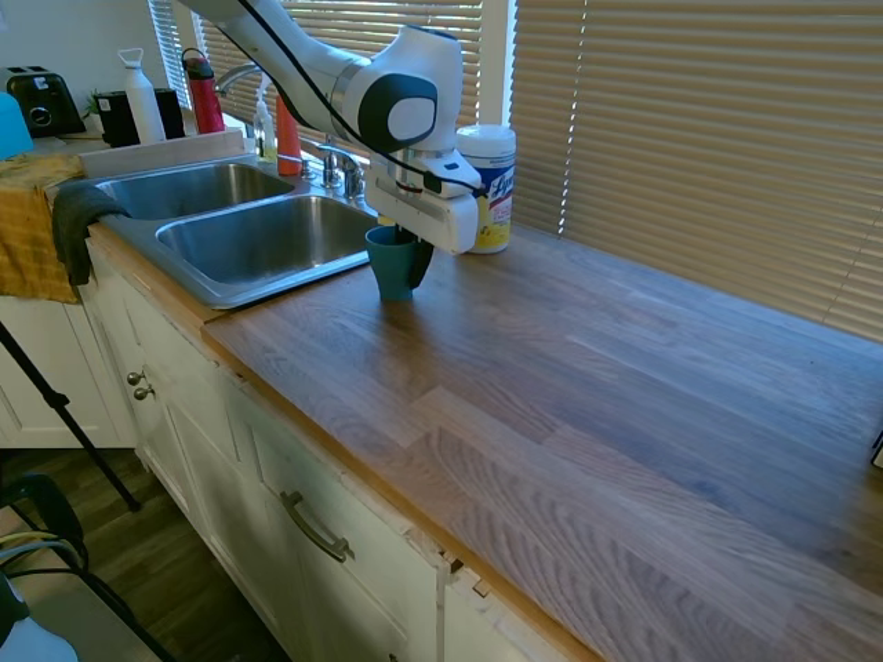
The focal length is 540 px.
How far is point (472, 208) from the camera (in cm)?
68.7
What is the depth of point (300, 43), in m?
0.594
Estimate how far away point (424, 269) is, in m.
0.795
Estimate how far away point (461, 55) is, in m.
0.628
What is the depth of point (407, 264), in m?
0.810
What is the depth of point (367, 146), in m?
0.594
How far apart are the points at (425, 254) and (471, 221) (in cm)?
10.5
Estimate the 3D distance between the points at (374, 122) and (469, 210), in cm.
17.0
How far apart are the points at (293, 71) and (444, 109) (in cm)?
17.5
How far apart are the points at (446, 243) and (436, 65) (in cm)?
21.0
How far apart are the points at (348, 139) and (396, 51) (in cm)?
10.6
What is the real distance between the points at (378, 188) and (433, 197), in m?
0.127
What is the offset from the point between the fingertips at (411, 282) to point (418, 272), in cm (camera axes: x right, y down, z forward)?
1.2, -1.1, -3.5
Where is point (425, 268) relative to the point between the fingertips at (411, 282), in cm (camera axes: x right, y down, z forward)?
2.2, -1.8, -3.0
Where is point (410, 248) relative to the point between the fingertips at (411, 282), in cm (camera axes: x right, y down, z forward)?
-0.1, -4.6, -2.8
